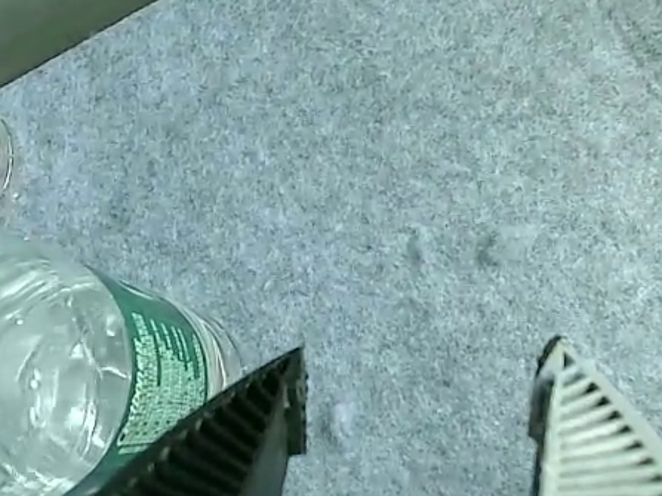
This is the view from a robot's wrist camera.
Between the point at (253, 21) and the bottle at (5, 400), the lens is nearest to the bottle at (5, 400).
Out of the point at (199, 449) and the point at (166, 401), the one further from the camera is the point at (166, 401).
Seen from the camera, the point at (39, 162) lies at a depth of 12.2 inches.
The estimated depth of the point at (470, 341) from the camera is 10.3 inches.
